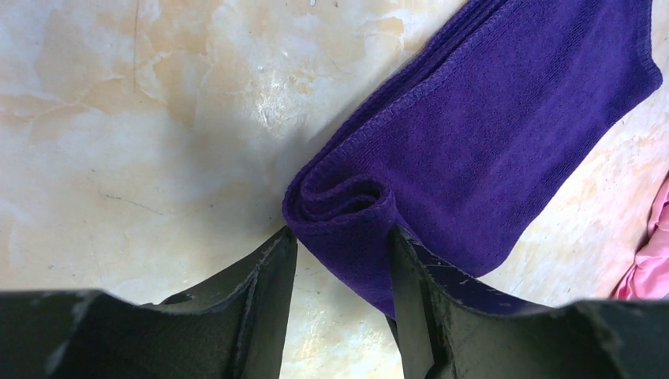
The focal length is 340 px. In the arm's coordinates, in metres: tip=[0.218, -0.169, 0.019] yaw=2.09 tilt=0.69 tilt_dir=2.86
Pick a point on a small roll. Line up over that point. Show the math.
Small roll: at (347, 198)
Where the gripper would land: (340, 233)
Offset right in the image ≈ 0.004 m
Offset up in the image ≈ 0.016 m
Image right, in the arm's axes = (cos(yaw), sin(yaw)) = (cos(2.09), sin(2.09)) = (-0.496, 0.868)
Image up, in the arm's axes = (-sin(yaw), cos(yaw)) = (-0.868, -0.496)
Move = offset right × image right + offset up × image up = 0.004 × (-0.496, 0.868) + 0.016 × (-0.868, -0.496) = (-0.016, -0.004) m
New position = tip + move = (0.218, -0.169) + (-0.016, -0.004) = (0.202, -0.173) m
Length of the move = √((-0.016)² + (-0.004)²) = 0.016 m
Lined up to begin with (within 0.02 m)? 0.016 < 0.02, so yes
